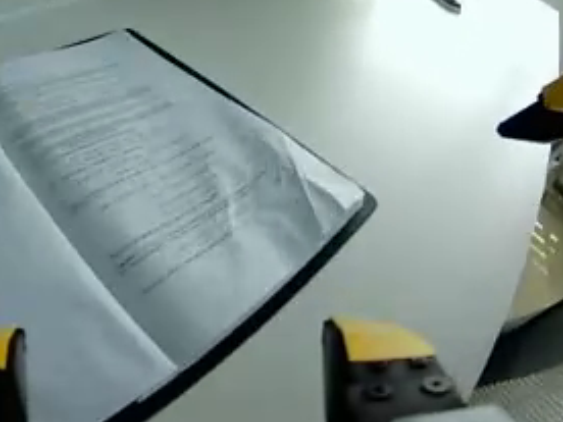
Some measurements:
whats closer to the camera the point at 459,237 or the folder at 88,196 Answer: The folder at 88,196 sits closer.
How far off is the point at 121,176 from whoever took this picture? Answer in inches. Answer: I'd say 11 in.
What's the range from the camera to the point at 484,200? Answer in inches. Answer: 15 in, roughly.
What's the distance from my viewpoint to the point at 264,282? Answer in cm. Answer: It's 25 cm away.
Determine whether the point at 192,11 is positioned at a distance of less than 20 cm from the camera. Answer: Nope
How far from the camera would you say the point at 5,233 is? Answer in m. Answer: The depth is 0.21 m.
